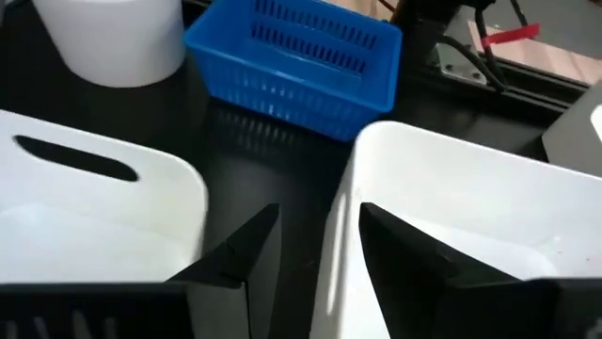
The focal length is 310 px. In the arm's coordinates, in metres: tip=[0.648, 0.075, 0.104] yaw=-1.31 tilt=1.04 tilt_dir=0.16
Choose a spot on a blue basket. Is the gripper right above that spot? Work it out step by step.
Blue basket: pixel (293, 56)
Going straight down, the gripper lands at: (288, 299)
Offset right in the image ≈ -0.004 m
Offset up in the image ≈ 0.229 m
Image right, in the arm's axes = (cos(yaw), sin(yaw)) = (cos(-1.31), sin(-1.31)) = (0.258, -0.966)
Image up, in the arm's axes = (-sin(yaw), cos(yaw)) = (0.966, 0.258)
Move = offset right · image right + offset up · image up = -0.004 · (0.258, -0.966) + 0.229 · (0.966, 0.258) = (0.220, 0.063) m
Target = tip + move = (0.648, 0.075) + (0.220, 0.063) = (0.868, 0.138) m
Length of the move = √(0.220² + 0.063²) = 0.229 m
Lined up (within 0.02 m)? 0.229 ≥ 0.02, so no
